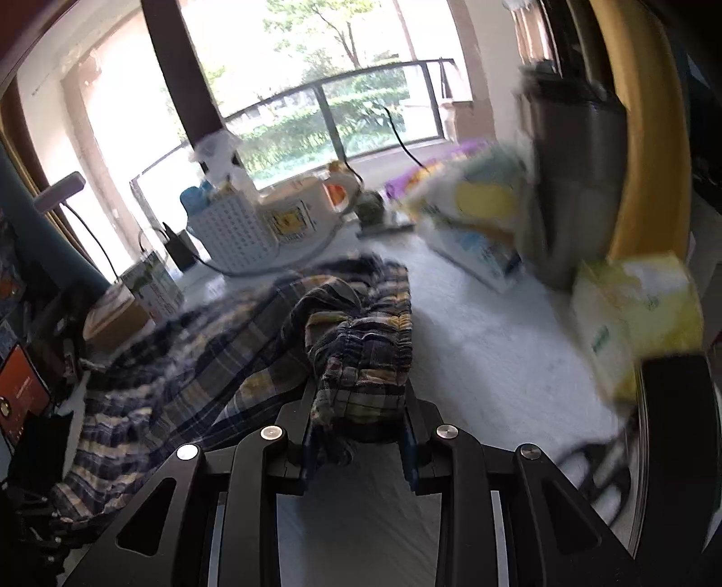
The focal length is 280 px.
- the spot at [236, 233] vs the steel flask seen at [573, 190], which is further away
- the spot at [236, 233]
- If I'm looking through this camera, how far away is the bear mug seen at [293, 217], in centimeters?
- 35.0cm
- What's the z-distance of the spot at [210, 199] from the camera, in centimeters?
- 30.9cm
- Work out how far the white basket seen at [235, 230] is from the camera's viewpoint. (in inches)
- 13.6in
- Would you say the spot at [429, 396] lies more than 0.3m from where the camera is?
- nope
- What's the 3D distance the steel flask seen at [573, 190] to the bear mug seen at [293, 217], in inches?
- 12.6in
